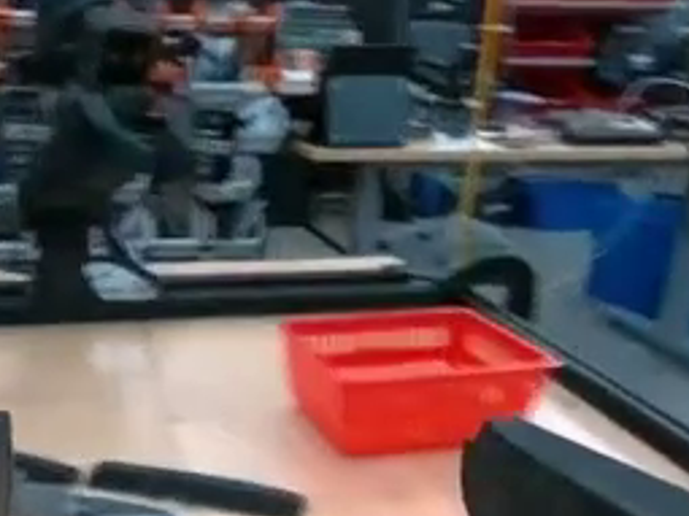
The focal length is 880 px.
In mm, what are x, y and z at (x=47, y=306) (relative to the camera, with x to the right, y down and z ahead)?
(-263, 43, 746)

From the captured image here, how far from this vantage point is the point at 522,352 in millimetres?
631

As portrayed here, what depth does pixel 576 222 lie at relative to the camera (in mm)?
4561

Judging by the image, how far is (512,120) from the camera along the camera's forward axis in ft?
10.399

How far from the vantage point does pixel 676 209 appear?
3550mm

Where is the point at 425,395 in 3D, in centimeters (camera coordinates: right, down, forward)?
(4.7, 8.5, 56.1)

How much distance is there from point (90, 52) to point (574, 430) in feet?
1.390

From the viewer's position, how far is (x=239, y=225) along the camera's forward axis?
2601 millimetres

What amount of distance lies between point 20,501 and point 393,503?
8.29 inches

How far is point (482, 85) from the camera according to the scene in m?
3.037

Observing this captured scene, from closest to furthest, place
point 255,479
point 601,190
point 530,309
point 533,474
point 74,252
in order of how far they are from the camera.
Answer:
1. point 533,474
2. point 255,479
3. point 74,252
4. point 530,309
5. point 601,190

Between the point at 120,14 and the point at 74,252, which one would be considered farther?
the point at 74,252

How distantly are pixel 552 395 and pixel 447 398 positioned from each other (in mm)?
153

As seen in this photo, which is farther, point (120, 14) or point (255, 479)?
point (120, 14)

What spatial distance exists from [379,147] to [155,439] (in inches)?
81.15

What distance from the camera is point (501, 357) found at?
647mm

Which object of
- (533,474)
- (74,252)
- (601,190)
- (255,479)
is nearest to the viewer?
(533,474)

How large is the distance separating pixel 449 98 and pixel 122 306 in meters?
2.536

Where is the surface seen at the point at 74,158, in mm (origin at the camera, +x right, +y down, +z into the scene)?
(-185, -69, 584)

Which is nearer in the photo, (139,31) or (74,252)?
(139,31)

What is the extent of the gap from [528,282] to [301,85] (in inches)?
77.27

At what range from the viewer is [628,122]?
3203mm

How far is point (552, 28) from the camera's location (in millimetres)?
4492
